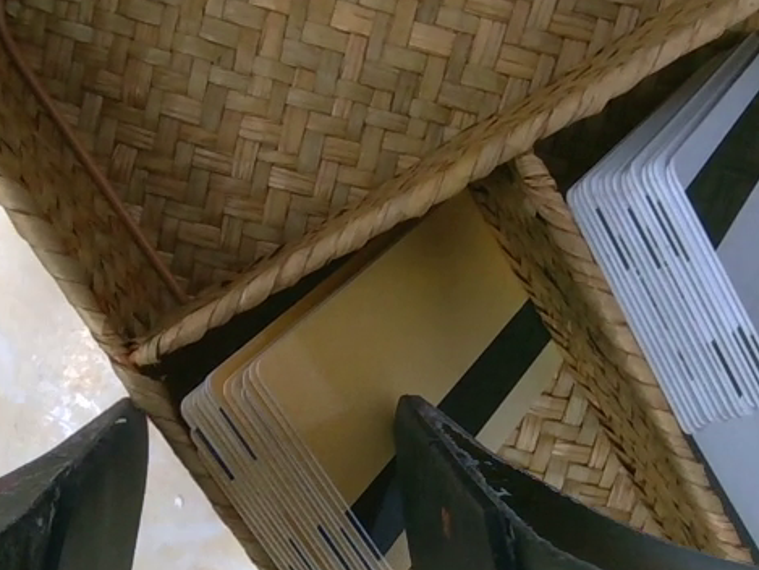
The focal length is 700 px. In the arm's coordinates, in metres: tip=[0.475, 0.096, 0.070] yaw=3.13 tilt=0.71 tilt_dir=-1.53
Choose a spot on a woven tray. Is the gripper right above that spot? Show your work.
Woven tray: at (300, 70)
Where the gripper would land: (271, 413)
Gap right in the picture: about 0.004 m
Gap up in the picture: about 0.078 m
Picture right, in the arm's axes = (cos(yaw), sin(yaw)) = (cos(3.13), sin(3.13)) = (-1.000, 0.012)
Picture up, in the arm's axes = (-sin(yaw), cos(yaw)) = (-0.012, -1.000)
Move = gap right * picture right + gap up * picture up = 0.004 * (-1.000, 0.012) + 0.078 * (-0.012, -1.000) = (-0.005, -0.078) m
New position = tip + move = (0.475, 0.096) + (-0.005, -0.078) = (0.470, 0.018) m
Distance to move = sqrt((-0.005)^2 + (-0.078)^2) = 0.078 m
Lined up (within 0.02 m)? 0.078 >= 0.02, so no
